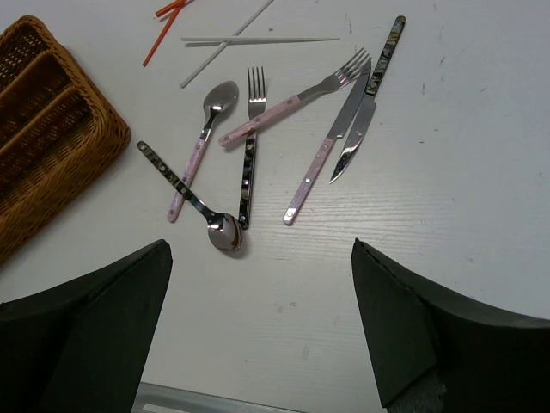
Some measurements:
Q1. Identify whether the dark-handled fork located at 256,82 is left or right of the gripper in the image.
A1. Left

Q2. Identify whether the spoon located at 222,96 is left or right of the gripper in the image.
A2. Left

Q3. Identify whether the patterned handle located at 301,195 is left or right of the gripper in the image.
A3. Right

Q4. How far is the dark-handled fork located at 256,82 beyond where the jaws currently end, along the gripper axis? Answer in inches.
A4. About 13.5 in

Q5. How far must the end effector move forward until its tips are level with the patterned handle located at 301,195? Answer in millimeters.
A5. About 184 mm

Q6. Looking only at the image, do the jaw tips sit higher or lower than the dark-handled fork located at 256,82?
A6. Lower

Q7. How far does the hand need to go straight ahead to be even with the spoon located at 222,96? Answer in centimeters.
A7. About 33.0 cm

